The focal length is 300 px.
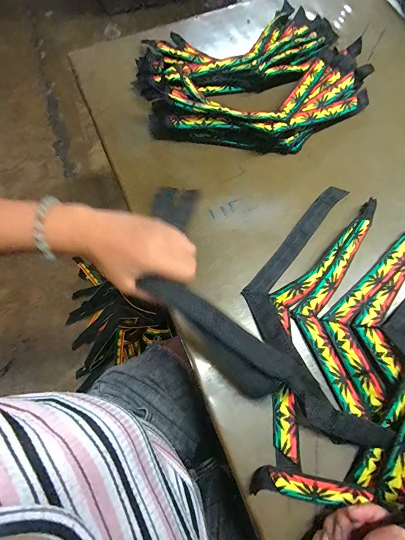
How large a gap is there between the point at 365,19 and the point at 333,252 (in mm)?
501

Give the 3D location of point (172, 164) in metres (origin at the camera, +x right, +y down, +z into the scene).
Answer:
(-0.045, -0.159, 0.459)

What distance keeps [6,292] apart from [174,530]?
3.981ft

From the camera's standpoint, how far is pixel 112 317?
1071mm

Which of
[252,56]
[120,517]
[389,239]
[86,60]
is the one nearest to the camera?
[120,517]

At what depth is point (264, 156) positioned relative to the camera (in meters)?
0.46

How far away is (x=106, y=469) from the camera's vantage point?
19.4 centimetres

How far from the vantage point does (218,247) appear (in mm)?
411

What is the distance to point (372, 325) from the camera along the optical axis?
352 millimetres

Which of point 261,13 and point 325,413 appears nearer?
point 325,413

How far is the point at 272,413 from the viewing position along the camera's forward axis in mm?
333

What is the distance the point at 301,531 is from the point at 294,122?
1.619ft

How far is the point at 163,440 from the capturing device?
373 mm

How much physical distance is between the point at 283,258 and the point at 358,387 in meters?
0.17

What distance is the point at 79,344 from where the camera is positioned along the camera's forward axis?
1.06 m

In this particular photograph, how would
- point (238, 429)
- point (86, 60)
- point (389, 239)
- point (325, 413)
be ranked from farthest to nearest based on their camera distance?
point (86, 60)
point (389, 239)
point (238, 429)
point (325, 413)

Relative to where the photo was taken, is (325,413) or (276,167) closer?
(325,413)

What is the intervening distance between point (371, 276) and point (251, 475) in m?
0.28

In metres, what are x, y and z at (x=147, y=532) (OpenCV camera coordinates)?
(-0.035, 0.169, 0.191)

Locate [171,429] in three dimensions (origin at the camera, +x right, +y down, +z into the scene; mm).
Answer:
(-48, 246, 461)

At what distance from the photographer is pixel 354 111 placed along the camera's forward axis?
480 millimetres

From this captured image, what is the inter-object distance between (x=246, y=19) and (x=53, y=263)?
0.99 meters
